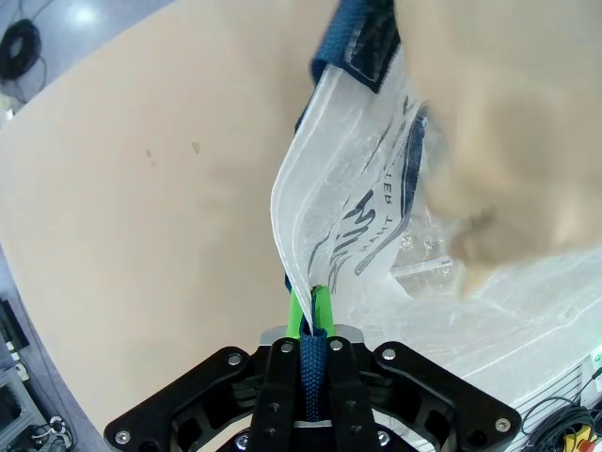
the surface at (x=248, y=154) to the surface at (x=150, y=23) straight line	0.218 metres
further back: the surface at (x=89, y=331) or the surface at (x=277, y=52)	the surface at (x=89, y=331)
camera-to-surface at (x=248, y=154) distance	0.358 metres
